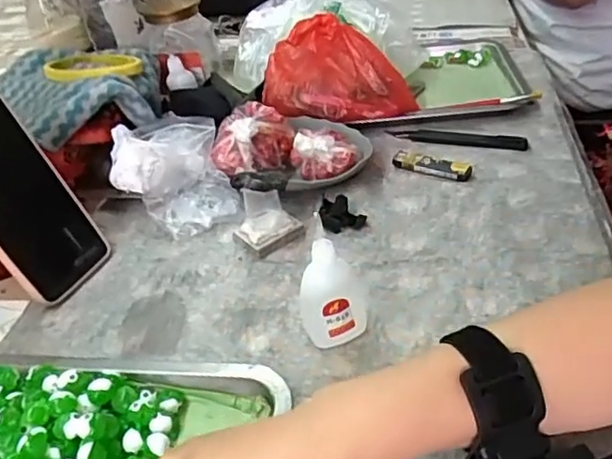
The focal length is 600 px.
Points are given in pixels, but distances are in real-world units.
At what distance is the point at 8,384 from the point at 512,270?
353 mm

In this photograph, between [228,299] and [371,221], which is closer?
[228,299]

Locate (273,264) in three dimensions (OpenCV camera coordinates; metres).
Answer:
(-0.026, 0.029, 0.502)

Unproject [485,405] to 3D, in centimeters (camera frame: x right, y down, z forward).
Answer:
(8.4, 8.3, 27.6)

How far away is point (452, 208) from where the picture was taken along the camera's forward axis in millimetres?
527

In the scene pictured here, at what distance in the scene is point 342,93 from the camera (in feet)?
2.085

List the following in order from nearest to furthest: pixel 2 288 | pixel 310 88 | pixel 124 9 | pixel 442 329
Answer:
1. pixel 442 329
2. pixel 2 288
3. pixel 310 88
4. pixel 124 9

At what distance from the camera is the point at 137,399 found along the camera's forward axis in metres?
0.385

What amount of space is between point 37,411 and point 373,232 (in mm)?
280

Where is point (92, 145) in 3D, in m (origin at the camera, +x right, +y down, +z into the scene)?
(-0.203, -0.080, 0.600)

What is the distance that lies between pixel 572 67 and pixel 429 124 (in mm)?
556

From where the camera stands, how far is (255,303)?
1.539ft

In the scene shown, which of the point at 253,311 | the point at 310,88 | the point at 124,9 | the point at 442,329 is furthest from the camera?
the point at 124,9

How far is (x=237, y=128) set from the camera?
1.885 ft

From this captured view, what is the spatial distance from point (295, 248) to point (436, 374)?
249mm

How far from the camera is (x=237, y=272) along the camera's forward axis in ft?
1.643

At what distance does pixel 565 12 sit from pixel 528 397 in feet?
3.063

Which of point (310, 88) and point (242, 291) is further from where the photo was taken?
point (310, 88)

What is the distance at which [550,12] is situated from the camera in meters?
1.032

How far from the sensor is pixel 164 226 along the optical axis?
556mm

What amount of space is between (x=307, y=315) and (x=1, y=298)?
272 millimetres

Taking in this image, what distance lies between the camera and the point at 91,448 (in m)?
0.357

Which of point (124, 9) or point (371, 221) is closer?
point (371, 221)
